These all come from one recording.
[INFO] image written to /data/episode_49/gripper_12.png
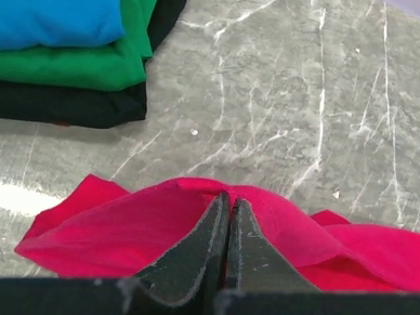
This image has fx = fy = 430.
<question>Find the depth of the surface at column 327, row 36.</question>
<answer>Approximately 20.4 inches.</answer>
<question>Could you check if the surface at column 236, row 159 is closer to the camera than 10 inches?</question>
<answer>No.</answer>
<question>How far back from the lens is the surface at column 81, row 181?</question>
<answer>Approximately 15.5 inches.</answer>
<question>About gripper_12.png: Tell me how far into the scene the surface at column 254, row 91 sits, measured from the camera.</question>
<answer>Approximately 18.5 inches.</answer>
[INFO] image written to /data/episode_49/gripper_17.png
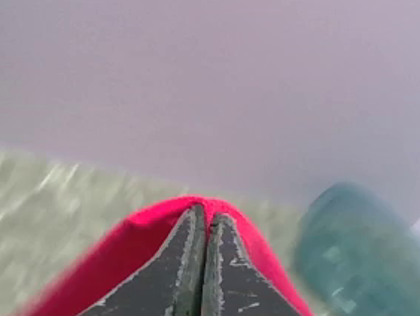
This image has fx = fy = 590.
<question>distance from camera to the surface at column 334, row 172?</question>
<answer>Approximately 39.1 inches.</answer>
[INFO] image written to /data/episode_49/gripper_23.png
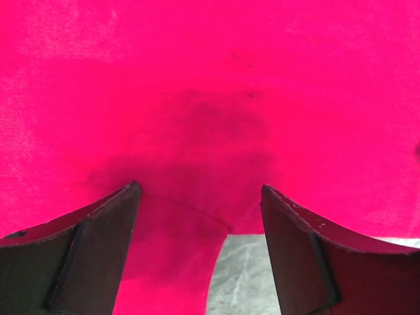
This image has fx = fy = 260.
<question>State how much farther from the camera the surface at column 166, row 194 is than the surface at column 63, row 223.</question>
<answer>Approximately 2.8 inches.</answer>
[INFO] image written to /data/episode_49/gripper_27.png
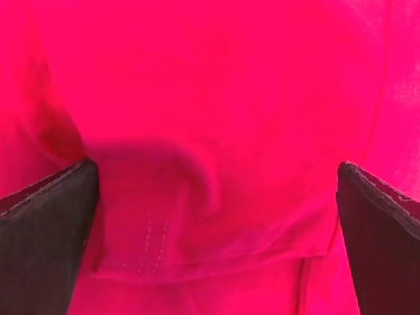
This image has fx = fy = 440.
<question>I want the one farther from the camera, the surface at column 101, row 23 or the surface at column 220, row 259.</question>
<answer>The surface at column 220, row 259.</answer>
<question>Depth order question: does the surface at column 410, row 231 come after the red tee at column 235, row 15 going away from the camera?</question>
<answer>No.</answer>
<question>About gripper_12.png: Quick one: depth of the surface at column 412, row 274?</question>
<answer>Approximately 18.0 inches.</answer>
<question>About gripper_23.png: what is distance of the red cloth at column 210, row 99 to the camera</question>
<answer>Approximately 6.0 inches.</answer>
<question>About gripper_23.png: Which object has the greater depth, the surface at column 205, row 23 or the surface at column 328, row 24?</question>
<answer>The surface at column 328, row 24.</answer>
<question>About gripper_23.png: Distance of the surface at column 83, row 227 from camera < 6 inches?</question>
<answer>Yes.</answer>
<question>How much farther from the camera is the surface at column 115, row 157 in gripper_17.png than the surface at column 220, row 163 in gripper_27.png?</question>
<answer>27.4 inches.</answer>
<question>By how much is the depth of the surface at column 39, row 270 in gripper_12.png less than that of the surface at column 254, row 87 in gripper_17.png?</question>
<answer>17.9 inches.</answer>
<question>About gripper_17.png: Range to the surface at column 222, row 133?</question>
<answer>Approximately 34.6 inches.</answer>
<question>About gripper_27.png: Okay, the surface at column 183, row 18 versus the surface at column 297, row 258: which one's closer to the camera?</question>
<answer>The surface at column 183, row 18.</answer>
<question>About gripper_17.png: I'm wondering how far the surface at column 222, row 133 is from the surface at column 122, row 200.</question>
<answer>Approximately 7.0 inches.</answer>
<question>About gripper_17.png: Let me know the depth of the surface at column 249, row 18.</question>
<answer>Approximately 29.1 inches.</answer>
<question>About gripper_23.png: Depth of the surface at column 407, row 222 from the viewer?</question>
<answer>Approximately 9.2 inches.</answer>
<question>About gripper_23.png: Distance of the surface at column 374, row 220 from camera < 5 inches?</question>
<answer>No.</answer>
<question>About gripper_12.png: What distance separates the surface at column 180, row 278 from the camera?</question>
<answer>Approximately 3.2 inches.</answer>
